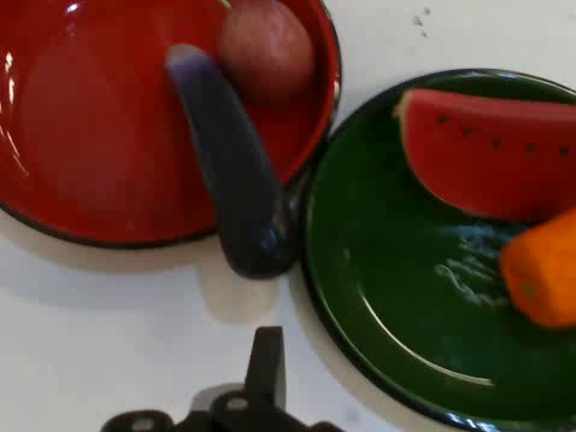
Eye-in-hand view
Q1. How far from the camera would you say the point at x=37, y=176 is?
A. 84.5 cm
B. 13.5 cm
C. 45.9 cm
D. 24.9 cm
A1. C. 45.9 cm

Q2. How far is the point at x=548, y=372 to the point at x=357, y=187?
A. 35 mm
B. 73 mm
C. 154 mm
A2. C. 154 mm

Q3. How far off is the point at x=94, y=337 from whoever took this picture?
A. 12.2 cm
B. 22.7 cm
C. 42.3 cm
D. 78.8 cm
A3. C. 42.3 cm

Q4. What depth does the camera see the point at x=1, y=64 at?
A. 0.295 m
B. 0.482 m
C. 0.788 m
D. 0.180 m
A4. B. 0.482 m

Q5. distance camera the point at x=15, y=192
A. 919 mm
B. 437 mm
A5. B. 437 mm

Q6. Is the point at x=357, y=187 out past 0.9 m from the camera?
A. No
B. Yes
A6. A. No

